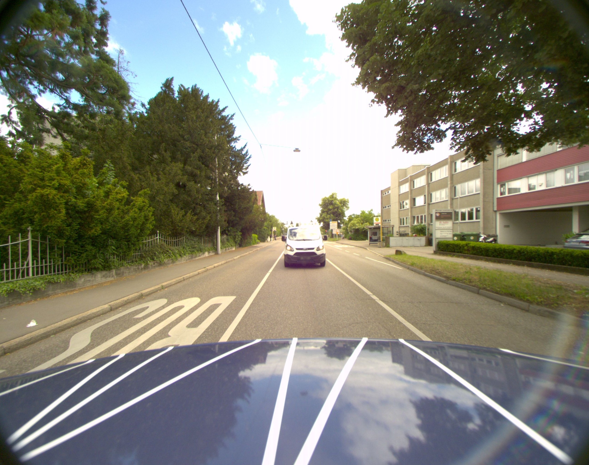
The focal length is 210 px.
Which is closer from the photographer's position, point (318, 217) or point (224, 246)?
point (224, 246)

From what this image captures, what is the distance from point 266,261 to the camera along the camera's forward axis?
42.9 ft

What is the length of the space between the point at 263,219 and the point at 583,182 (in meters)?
27.7

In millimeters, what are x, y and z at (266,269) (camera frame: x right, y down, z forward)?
(-1418, 1706, 10088)

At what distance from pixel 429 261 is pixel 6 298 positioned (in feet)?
51.2

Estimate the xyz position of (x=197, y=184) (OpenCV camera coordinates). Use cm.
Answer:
(-576, -296, 1210)

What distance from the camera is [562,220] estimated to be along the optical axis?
2235 centimetres

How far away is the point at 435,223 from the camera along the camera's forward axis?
47.7ft

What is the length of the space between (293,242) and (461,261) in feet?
32.9

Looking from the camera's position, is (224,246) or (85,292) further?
(224,246)

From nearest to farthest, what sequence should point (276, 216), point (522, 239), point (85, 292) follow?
point (85, 292) → point (522, 239) → point (276, 216)

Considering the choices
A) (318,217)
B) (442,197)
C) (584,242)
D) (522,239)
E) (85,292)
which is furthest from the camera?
(318,217)

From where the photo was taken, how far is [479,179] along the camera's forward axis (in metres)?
24.0

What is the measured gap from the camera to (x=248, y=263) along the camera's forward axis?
40.2 feet

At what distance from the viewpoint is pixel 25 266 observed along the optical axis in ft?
16.1

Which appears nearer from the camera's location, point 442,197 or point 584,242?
point 584,242

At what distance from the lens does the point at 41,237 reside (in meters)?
5.09

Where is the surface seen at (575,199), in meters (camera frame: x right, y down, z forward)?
(21.88, -2.72, 16.17)

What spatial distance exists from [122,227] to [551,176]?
30.5m

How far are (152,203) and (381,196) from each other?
162ft

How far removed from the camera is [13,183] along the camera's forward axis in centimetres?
515

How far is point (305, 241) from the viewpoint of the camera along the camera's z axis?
33.6 ft

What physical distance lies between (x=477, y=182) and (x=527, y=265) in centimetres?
2018
